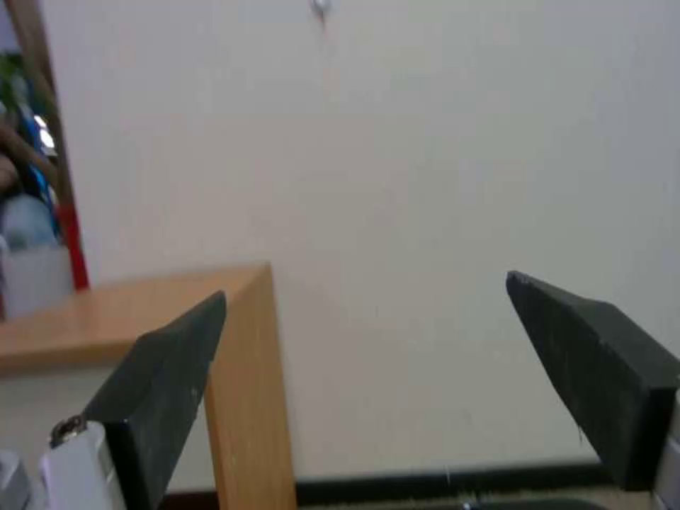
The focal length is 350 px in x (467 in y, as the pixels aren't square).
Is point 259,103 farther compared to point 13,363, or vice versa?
point 259,103

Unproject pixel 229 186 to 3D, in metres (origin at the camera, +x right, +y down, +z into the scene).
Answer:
(-0.243, -0.110, 0.747)

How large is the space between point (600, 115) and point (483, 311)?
38.2cm

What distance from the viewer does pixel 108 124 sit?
2.418 feet

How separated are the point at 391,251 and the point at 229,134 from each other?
15.57 inches

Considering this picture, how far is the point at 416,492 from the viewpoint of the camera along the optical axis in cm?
81.9

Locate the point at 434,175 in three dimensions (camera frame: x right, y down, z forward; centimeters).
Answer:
(19.9, -12.6, 72.9)

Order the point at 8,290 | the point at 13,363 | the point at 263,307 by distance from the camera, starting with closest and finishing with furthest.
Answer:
the point at 13,363, the point at 263,307, the point at 8,290

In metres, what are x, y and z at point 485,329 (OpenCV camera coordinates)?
(0.326, 0.127, 0.773)

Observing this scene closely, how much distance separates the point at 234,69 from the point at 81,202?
41.6 centimetres

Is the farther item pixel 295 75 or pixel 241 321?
pixel 295 75

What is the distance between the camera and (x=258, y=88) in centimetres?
71.6

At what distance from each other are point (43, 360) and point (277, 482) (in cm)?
41.8

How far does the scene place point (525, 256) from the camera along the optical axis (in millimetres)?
747

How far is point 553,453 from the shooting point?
81.0 centimetres

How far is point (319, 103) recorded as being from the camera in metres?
0.72

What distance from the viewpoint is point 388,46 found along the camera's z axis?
27.35 inches

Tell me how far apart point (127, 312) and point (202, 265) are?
0.23 meters

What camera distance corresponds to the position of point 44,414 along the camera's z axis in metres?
0.45

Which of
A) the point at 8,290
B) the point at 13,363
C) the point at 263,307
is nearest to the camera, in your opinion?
the point at 13,363

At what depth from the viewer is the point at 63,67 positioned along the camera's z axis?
0.72 m

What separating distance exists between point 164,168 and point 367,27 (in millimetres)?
486
